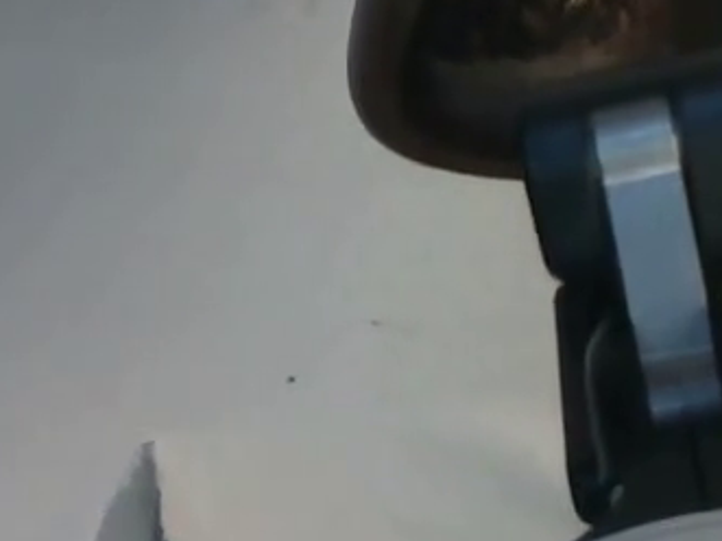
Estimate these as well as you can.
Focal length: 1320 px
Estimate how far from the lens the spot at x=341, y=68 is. 0.419 m
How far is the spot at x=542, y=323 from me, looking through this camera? 0.534 m
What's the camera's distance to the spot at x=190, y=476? 0.562 m
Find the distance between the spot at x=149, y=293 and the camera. 0.477 m
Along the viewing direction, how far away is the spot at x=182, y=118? 0.423 m
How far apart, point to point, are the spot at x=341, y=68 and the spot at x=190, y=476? 0.217 m
